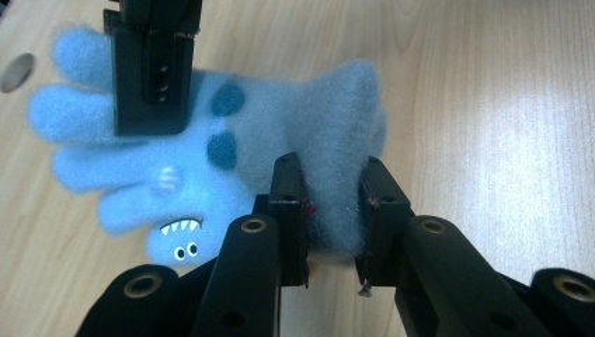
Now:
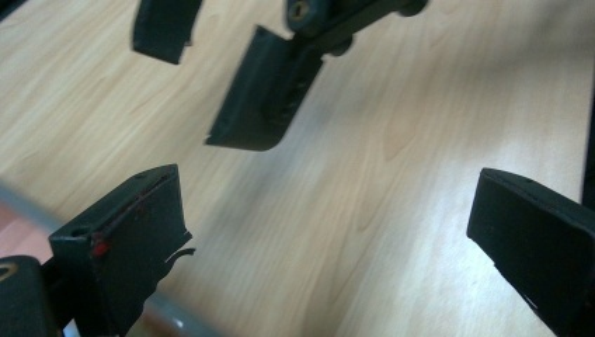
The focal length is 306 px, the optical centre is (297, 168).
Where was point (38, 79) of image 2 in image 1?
out of view
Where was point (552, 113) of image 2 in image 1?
out of view
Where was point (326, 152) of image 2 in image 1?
hidden
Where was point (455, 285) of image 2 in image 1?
out of view
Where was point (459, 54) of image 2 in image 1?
[447, 50]
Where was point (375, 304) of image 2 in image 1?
out of view
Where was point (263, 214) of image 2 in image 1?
out of view
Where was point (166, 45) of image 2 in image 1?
moved
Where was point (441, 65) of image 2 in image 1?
[426, 75]
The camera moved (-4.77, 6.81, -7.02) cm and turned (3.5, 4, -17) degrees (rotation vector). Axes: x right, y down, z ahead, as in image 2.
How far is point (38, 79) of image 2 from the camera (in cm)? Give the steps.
Match in image 1: out of view, so can't triangulate
Estimated depth ≈ 31.0 cm
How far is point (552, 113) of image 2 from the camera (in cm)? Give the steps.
Match in image 1: out of view, so can't triangulate
Estimated depth ≈ 23.3 cm
